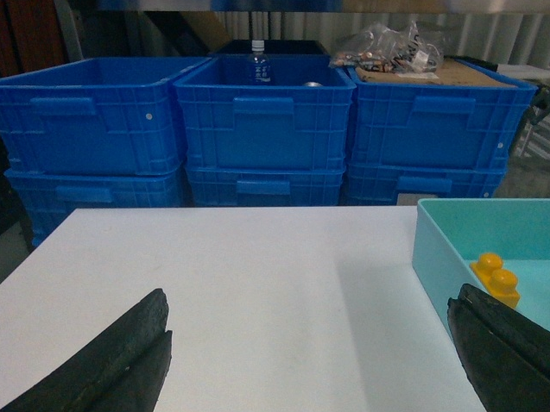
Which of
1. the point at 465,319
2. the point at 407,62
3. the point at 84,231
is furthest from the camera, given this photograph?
the point at 407,62

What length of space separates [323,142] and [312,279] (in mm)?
281

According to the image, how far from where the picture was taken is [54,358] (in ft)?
1.220

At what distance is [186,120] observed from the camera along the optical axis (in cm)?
63.3

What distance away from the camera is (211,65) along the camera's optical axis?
848 millimetres

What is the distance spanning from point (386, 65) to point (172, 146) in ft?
1.662

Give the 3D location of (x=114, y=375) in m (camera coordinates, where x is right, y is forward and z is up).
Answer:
(-0.035, 0.075, -0.037)

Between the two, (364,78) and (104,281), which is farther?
(364,78)

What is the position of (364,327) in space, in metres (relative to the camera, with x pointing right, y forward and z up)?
(0.104, 0.400, -0.141)

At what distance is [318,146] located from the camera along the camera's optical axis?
650mm

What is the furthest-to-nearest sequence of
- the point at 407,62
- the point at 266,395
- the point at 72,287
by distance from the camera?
the point at 407,62
the point at 72,287
the point at 266,395

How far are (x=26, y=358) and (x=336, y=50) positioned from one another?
851mm

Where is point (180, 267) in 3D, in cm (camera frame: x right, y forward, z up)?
(-13.6, 50.2, -8.9)

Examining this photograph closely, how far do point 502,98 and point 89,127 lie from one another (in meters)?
0.722

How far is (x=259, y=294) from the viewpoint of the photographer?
0.452 m

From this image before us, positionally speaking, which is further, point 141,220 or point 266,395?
point 141,220

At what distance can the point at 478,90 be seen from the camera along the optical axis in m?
0.611

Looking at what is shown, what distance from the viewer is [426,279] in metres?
0.442

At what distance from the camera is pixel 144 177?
644 mm

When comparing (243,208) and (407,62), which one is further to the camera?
(407,62)

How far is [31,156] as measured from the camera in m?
0.638

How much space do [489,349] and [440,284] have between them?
351mm
